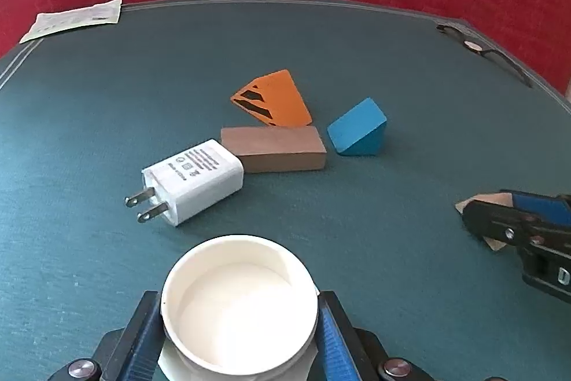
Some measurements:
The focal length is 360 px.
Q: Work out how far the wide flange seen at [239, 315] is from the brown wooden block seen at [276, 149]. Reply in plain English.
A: Straight-line distance, the wide flange to the brown wooden block: 0.111 meters.
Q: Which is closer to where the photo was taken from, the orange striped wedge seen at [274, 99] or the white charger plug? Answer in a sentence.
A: For the orange striped wedge seen at [274, 99] versus the white charger plug, closer to the camera is the white charger plug.
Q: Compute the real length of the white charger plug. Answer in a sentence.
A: From one end to the other, the white charger plug is roughly 0.048 meters.
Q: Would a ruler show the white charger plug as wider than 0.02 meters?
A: Yes.
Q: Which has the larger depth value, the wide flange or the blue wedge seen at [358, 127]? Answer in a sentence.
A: Seen from the camera, of the wide flange and the blue wedge seen at [358, 127] the further one is the blue wedge.
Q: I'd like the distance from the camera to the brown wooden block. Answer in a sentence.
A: The photo places the brown wooden block at a depth of 0.199 meters.
